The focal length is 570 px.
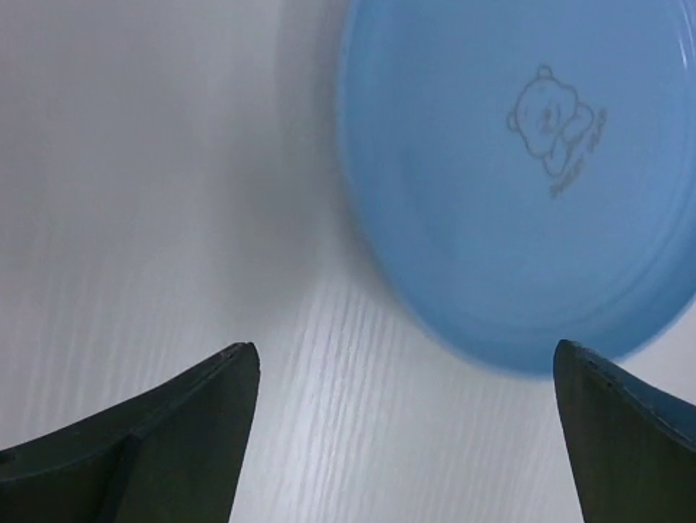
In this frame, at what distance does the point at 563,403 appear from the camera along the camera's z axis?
0.446ft

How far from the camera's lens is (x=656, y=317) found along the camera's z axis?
238 mm

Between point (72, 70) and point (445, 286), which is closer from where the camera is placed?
point (72, 70)

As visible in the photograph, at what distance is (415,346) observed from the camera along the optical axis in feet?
0.709

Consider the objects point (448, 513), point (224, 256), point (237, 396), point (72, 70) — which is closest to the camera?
point (237, 396)

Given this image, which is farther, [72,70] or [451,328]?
[451,328]

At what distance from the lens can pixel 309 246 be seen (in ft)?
0.644

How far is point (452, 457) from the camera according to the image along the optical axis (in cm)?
23.0

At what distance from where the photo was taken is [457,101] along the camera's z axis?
0.203 metres

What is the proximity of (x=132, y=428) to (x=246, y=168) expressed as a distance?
0.109 metres

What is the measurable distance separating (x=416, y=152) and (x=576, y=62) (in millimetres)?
80

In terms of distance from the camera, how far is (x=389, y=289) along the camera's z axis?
0.209 metres

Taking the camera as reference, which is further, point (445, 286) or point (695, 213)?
point (695, 213)

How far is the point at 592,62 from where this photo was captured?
222 millimetres

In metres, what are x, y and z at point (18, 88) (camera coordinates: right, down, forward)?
(-0.089, -0.047, 0.163)

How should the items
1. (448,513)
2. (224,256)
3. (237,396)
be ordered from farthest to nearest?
(448,513), (224,256), (237,396)

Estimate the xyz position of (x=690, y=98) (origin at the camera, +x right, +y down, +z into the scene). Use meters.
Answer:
(0.151, -0.072, 0.238)

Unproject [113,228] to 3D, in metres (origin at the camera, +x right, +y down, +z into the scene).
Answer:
(-0.070, -0.009, 0.175)

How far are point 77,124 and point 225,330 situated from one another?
0.075 m

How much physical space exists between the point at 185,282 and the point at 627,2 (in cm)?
20.3

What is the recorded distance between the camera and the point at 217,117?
180 millimetres

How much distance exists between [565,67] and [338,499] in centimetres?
19.0

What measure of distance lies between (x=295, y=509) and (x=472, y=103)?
0.164 meters
